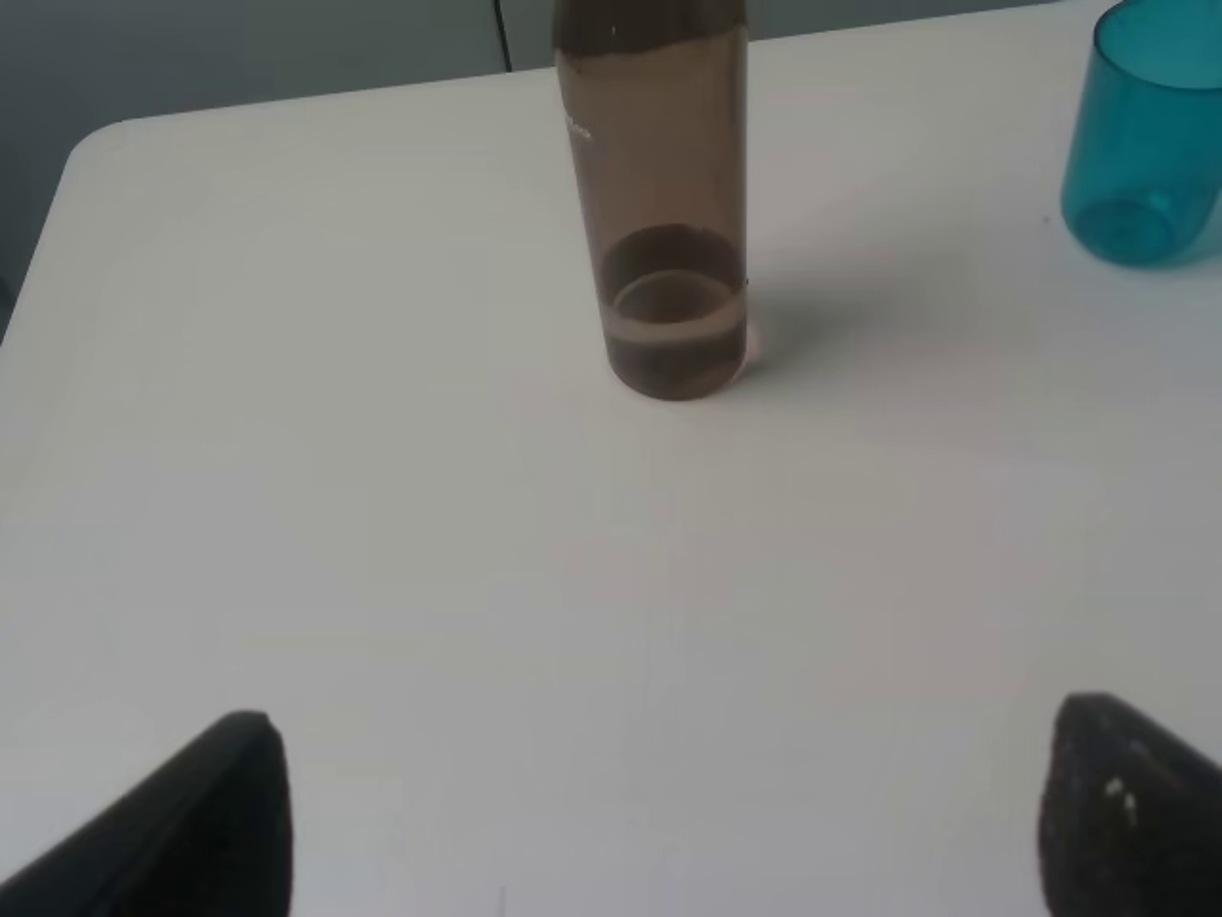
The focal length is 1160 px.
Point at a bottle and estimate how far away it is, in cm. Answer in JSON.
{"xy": [659, 213], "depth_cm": 40.8}
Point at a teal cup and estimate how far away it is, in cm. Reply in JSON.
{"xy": [1152, 128], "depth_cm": 44.8}
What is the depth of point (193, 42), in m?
0.77
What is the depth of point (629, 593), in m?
0.42
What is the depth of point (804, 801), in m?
0.37
